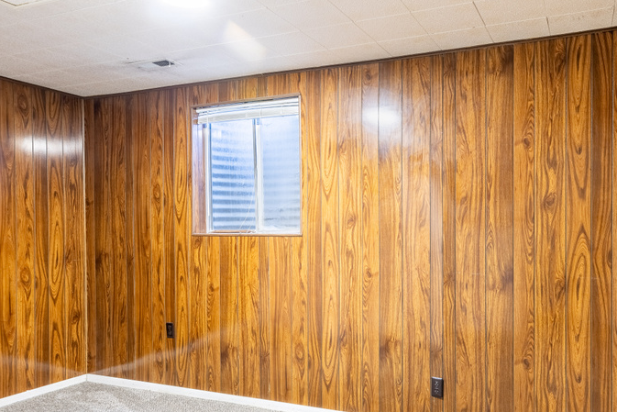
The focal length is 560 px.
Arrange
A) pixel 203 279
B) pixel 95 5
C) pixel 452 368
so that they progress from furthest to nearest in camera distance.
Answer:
1. pixel 203 279
2. pixel 452 368
3. pixel 95 5

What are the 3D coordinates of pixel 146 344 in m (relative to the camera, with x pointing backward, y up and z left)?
(-4.13, -1.03, 1.20)

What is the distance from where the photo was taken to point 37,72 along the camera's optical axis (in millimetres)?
3707

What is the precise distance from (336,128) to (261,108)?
0.59 metres

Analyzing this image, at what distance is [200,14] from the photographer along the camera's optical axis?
265 centimetres

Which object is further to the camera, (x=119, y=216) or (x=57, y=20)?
(x=119, y=216)

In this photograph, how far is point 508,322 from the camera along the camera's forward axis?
297cm

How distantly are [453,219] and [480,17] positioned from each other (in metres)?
1.07

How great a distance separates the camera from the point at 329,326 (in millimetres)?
3457

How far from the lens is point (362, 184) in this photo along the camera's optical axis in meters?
3.40

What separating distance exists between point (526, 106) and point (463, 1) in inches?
30.9

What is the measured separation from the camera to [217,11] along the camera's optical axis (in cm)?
261

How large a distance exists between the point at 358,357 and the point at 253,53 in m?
1.91

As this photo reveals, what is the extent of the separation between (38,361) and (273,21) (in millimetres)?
2958

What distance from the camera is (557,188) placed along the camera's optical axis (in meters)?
2.88

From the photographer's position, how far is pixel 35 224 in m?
4.05

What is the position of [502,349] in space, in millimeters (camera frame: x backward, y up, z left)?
(-2975, -787, -1071)

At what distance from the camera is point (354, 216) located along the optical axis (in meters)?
3.41

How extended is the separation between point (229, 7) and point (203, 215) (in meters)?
1.75

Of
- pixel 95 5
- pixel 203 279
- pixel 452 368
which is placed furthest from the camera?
pixel 203 279

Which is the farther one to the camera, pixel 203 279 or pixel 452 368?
pixel 203 279

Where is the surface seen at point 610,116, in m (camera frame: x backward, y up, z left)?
(-2.78, 0.45, -1.53)

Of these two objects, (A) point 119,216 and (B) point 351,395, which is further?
(A) point 119,216
